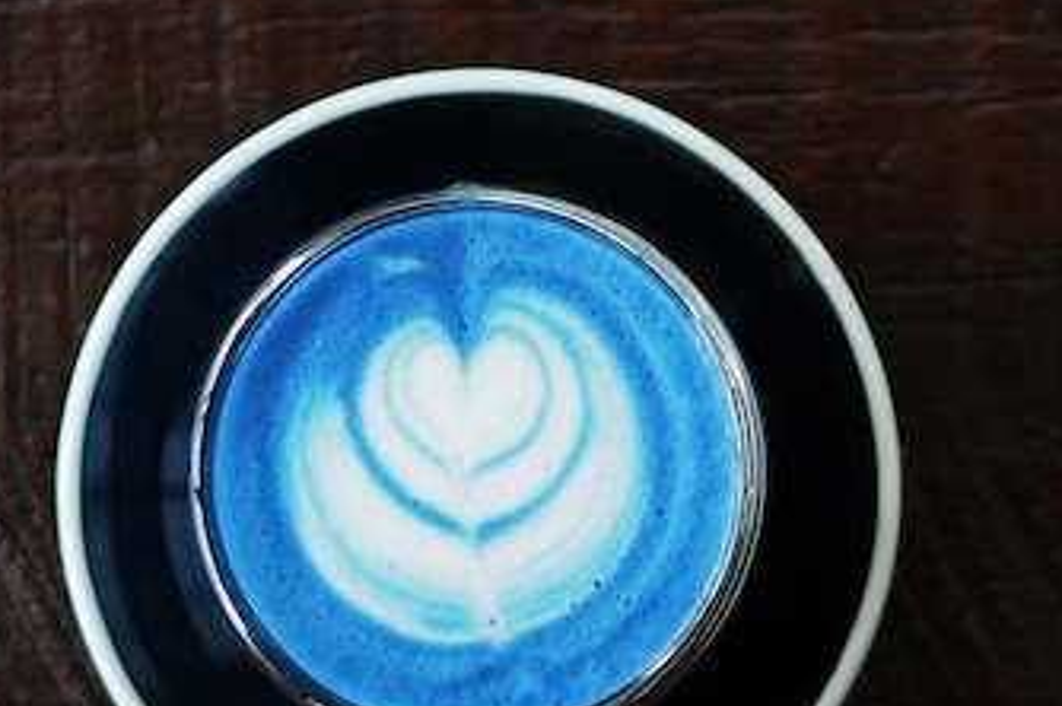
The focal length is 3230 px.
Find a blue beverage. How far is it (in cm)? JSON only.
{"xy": [478, 472], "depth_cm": 51.7}
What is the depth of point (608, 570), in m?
0.518
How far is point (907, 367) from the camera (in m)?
0.550
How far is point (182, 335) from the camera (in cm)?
52.0
